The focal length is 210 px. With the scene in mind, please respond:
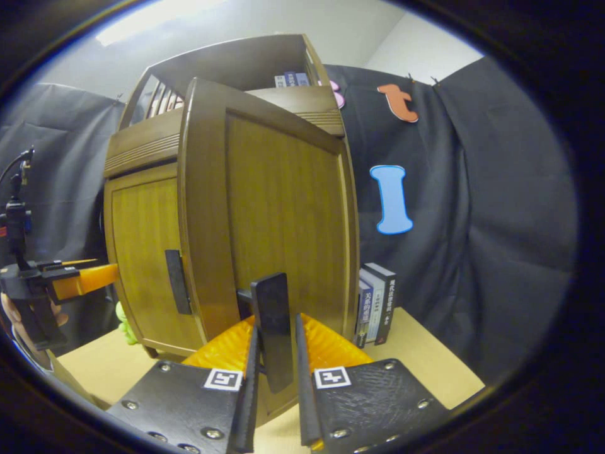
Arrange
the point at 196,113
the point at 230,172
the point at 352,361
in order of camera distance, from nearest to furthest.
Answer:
the point at 352,361
the point at 196,113
the point at 230,172

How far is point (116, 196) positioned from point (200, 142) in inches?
13.52

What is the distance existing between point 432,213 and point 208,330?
84.4 cm

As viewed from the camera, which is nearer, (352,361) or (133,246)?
(352,361)

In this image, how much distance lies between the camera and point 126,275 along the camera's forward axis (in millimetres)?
298

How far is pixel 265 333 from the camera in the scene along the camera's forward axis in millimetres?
115

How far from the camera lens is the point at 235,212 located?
151mm

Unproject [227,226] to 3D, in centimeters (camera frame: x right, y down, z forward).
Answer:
(-5.6, -0.1, 14.2)

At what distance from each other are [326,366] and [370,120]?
0.87 m

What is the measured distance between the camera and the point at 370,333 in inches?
20.20

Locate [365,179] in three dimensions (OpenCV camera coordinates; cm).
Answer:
(23.4, -19.7, 70.2)

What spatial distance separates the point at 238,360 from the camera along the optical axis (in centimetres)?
7.6

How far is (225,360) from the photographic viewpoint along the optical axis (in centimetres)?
7.4

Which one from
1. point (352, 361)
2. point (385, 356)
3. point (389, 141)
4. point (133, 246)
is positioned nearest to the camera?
point (352, 361)

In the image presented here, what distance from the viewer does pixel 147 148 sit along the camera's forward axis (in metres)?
0.28

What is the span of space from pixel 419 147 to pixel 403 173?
17.8 cm

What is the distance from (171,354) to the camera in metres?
0.39

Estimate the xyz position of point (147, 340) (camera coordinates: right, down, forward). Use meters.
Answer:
(-0.381, 0.328, 0.316)

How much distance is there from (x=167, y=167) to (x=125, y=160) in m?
0.12

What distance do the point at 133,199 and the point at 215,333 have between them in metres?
0.35

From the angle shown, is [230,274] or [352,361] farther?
[230,274]

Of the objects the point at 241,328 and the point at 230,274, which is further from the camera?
the point at 230,274

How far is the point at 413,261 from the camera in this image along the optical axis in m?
0.72
